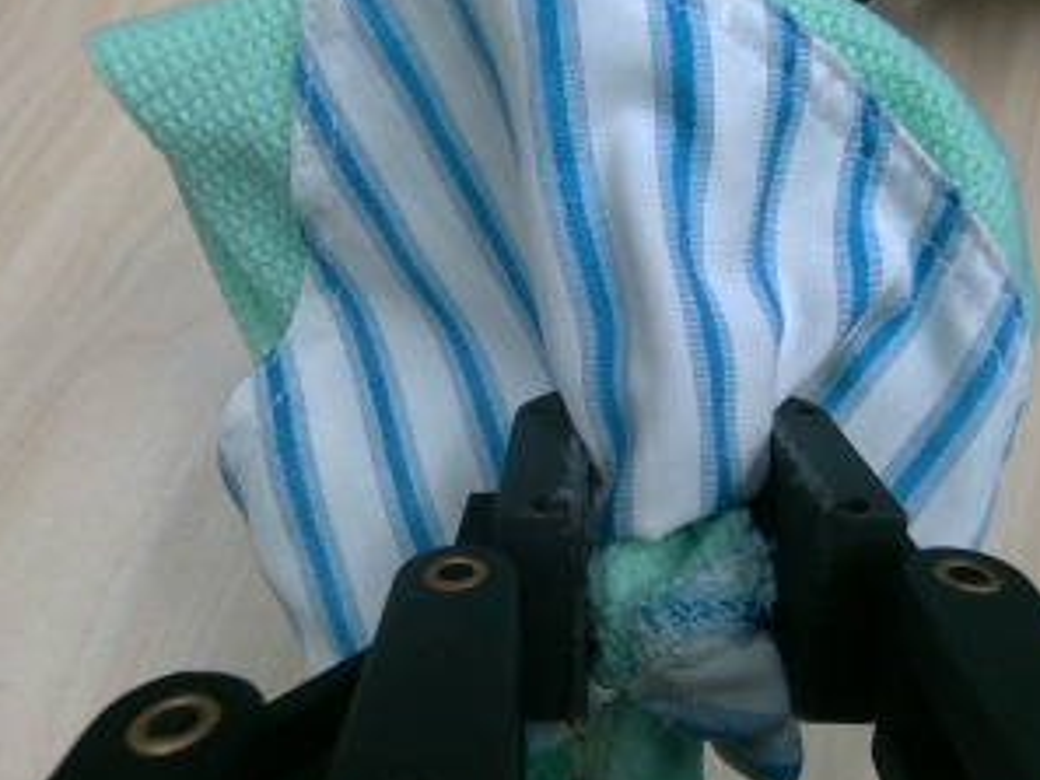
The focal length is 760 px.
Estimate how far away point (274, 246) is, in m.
0.108
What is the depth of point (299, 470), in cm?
10.3
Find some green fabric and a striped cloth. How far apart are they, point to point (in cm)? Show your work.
Green fabric: at (194, 64), depth ≈ 10.3 cm
Striped cloth: at (632, 222), depth ≈ 8.7 cm
Difference in the image plane ≈ 6.4 cm
Depth difference = 10.3 - 8.7 = 1.6 cm
Total distance = √(difference in the image plane² + depth difference²) = √(6.4² + 1.6²) = 6.6 cm
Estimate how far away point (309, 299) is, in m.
0.111
